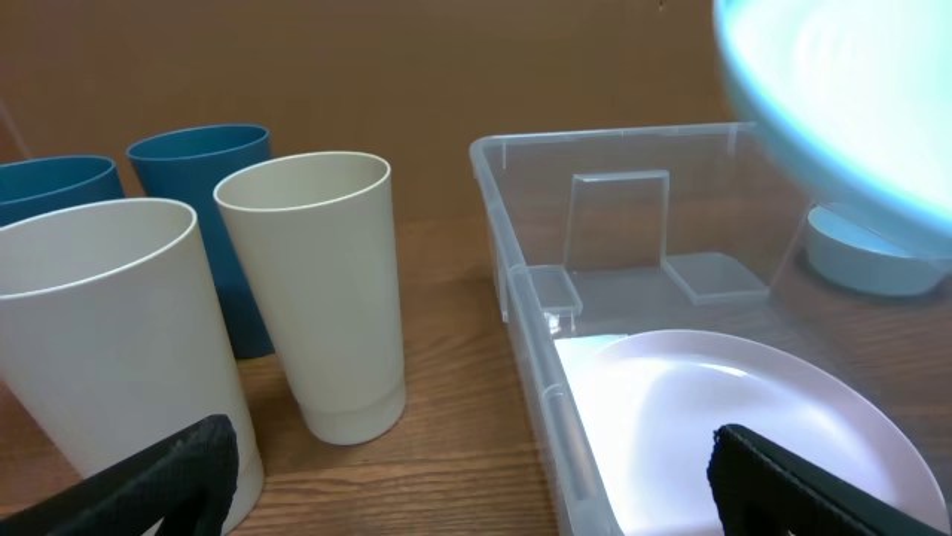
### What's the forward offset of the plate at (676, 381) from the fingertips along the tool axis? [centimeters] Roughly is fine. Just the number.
18

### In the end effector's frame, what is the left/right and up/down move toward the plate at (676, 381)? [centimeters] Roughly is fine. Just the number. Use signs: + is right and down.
[13, 13]

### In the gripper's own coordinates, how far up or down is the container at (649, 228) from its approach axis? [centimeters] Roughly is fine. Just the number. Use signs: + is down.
10

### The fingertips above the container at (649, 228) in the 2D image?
no

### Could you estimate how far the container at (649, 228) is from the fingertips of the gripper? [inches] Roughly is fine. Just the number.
16

